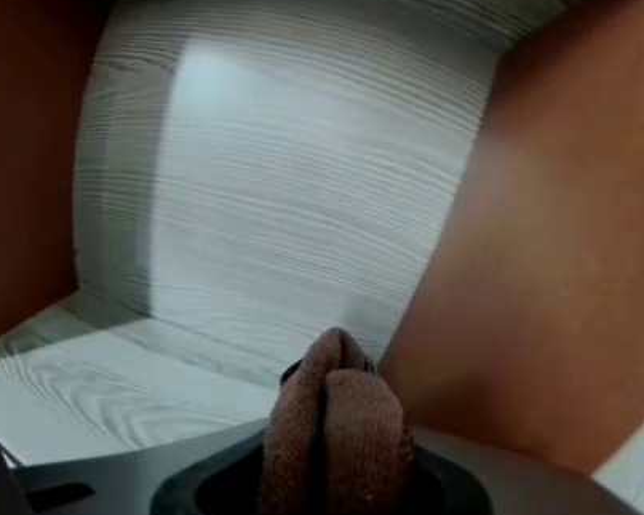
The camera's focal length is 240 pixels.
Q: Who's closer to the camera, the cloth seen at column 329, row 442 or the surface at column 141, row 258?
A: The closer one is the cloth seen at column 329, row 442.
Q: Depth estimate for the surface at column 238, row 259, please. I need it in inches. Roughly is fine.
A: Estimated at 6 inches.
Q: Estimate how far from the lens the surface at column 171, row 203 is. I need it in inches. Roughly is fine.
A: Looks like 6 inches.
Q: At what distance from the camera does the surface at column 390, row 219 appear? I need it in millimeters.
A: Around 139 millimeters.
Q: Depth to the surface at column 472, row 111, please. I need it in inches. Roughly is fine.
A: Close to 5 inches.
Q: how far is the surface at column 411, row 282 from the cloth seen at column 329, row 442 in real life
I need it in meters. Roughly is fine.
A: Looks like 0.11 meters.
